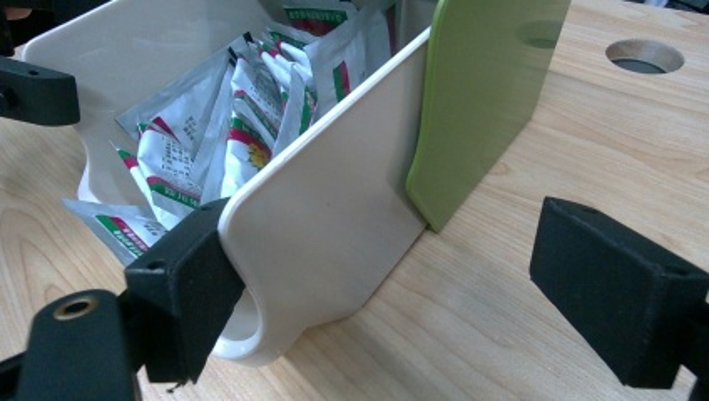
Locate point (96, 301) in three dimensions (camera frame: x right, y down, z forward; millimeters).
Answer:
(-42, 17, 59)

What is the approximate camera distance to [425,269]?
0.18 metres

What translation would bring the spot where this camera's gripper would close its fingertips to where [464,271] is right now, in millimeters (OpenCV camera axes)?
(46, 29, 68)

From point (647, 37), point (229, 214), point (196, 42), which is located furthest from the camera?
point (647, 37)

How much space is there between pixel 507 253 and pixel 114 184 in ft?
0.65

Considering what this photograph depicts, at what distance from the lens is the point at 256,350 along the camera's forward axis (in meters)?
0.10

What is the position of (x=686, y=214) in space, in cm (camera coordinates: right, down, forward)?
(17.3, 0.8, 18.7)

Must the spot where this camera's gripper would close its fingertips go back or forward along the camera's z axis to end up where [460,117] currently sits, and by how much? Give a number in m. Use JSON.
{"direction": "forward", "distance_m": 0.028}

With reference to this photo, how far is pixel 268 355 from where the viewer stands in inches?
4.28

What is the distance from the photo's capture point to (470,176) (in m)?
0.19

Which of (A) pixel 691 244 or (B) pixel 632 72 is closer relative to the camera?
(A) pixel 691 244

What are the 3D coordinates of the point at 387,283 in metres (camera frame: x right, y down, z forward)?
(0.017, 0.041, 0.181)

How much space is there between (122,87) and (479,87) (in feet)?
0.51

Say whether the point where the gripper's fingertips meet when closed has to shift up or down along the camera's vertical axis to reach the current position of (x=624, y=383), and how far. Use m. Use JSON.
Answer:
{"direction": "down", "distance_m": 0.028}

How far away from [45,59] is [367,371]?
183 mm

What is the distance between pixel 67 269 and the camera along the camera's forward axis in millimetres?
208

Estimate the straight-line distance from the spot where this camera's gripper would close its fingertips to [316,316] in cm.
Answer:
4.6

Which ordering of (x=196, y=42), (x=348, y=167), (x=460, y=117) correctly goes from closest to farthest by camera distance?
1. (x=348, y=167)
2. (x=460, y=117)
3. (x=196, y=42)

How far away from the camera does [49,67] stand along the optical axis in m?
0.15

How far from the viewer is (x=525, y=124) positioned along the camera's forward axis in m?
0.24

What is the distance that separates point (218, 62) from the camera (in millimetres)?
186

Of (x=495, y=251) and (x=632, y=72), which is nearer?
(x=495, y=251)

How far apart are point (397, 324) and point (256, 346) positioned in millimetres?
87

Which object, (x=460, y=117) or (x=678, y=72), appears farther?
(x=678, y=72)

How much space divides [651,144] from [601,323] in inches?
8.03

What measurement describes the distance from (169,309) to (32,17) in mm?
225

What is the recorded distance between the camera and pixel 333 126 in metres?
0.08
